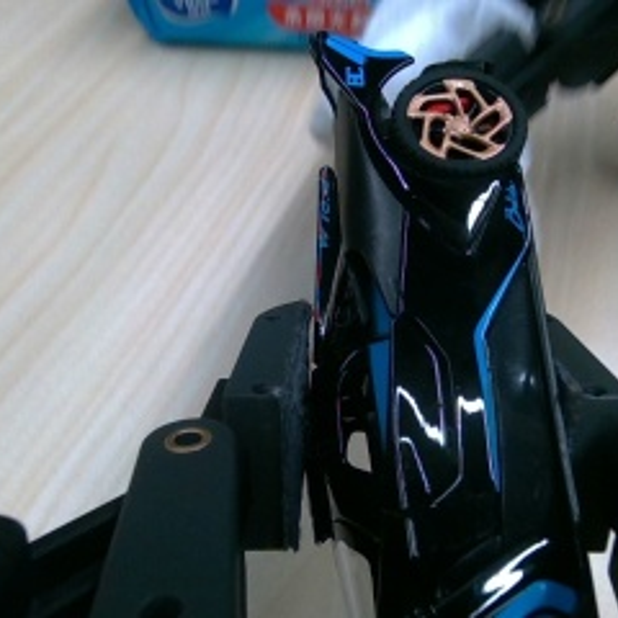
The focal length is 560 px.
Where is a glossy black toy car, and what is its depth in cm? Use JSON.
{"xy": [454, 508], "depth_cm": 6.6}
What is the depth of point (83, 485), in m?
0.16
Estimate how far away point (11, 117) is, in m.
0.24
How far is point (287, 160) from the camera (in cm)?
22.7
